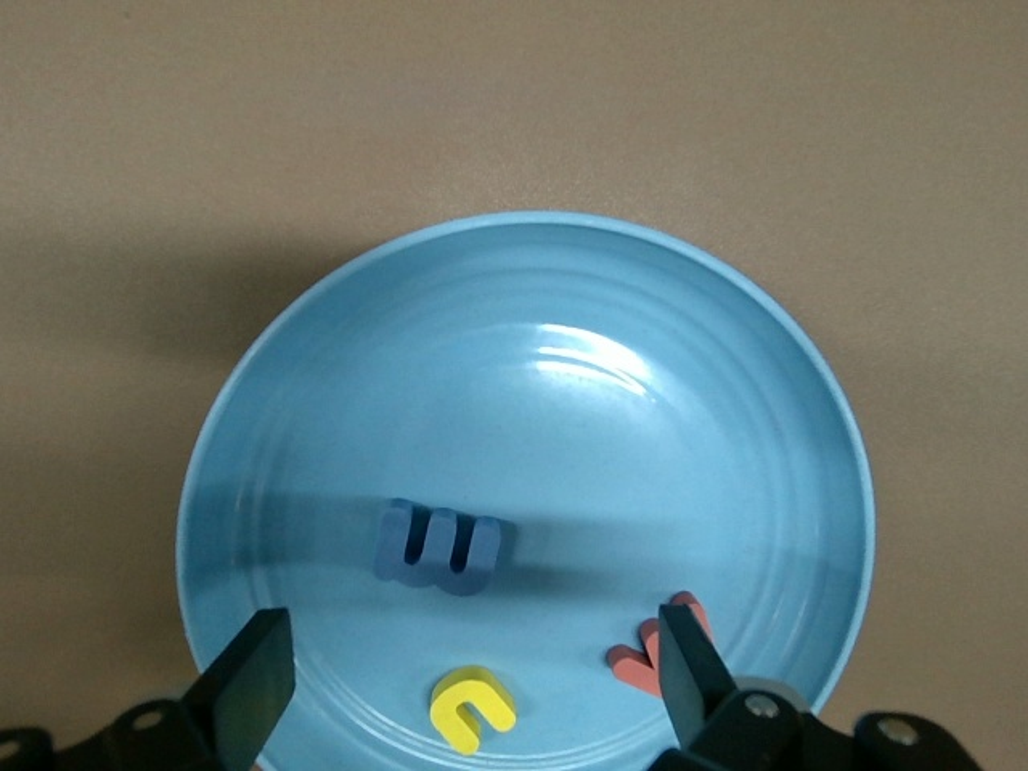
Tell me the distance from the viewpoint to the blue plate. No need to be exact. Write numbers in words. eight inches
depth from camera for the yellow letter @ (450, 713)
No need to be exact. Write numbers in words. eight inches
